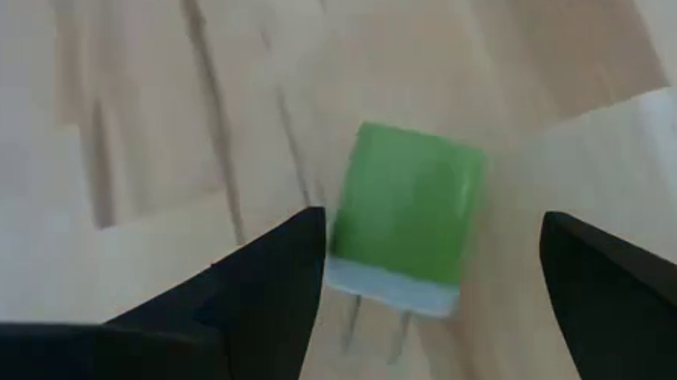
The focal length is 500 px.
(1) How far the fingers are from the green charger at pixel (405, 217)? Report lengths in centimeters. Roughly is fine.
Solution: 1 cm.
